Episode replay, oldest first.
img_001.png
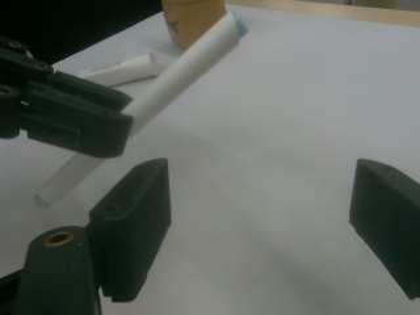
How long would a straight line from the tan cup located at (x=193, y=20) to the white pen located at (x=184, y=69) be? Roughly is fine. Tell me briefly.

Estimated: 0.23 metres.

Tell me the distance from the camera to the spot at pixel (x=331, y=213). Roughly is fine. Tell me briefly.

Roughly 0.16 metres from the viewpoint.

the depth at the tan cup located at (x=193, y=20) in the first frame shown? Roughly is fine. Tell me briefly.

I'd say 0.33 metres.

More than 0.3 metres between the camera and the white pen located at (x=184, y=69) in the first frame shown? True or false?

false

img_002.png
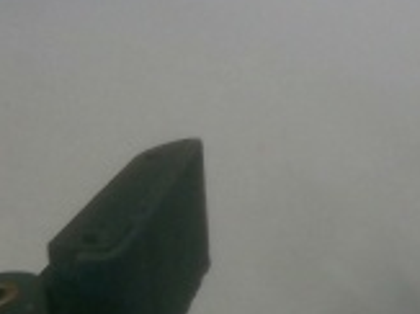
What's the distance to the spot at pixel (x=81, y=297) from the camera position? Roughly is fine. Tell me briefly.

Approximately 0.07 metres.

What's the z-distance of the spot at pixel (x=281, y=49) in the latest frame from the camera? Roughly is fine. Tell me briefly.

Approximately 0.20 metres.

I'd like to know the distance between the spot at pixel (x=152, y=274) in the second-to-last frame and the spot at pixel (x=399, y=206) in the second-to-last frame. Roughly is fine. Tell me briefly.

0.13 metres

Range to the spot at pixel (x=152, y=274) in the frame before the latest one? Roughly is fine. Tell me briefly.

It's roughly 0.16 metres from the lens.

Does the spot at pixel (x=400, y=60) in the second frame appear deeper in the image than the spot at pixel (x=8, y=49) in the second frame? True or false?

false

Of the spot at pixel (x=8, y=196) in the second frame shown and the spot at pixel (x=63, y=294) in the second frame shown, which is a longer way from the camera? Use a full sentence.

That would be the spot at pixel (x=8, y=196) in the second frame shown.

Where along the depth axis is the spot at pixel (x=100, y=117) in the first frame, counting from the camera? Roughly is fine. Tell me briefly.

0.13 metres or so.

